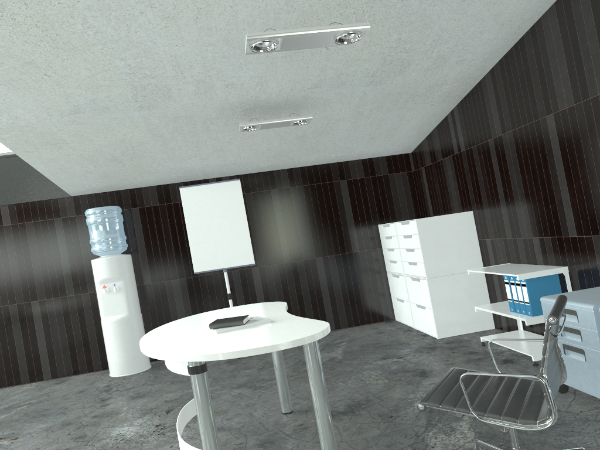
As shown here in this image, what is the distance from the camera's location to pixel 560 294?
3.17 metres

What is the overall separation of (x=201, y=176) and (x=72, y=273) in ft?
5.90

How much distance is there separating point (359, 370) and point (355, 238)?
2196 millimetres

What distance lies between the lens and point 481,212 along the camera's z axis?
4.92 meters

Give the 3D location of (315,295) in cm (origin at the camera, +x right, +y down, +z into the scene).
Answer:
(18, 84, 617)

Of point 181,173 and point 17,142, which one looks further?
point 181,173

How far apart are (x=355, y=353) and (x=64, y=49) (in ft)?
11.4

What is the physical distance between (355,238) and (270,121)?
7.97ft

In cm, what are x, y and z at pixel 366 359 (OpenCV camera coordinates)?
(59, 120, 463)

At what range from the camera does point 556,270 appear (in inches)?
148

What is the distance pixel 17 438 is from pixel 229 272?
108 inches

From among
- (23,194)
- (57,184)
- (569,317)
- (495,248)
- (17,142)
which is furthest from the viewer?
(23,194)

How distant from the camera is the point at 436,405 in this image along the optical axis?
6.97 ft

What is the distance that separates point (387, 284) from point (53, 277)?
384 centimetres

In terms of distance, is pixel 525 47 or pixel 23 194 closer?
pixel 525 47

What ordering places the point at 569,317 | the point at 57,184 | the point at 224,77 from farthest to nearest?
the point at 57,184 → the point at 224,77 → the point at 569,317

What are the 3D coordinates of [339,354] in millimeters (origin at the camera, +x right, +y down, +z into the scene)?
(377, 1239, 4959)

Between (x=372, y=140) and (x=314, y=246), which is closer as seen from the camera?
(x=372, y=140)

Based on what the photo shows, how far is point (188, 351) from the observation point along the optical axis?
228cm

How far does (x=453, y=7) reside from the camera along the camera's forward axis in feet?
11.0

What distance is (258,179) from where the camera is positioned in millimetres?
6141

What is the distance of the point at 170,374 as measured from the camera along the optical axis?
5.17 metres

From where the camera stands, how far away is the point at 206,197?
18.6 feet
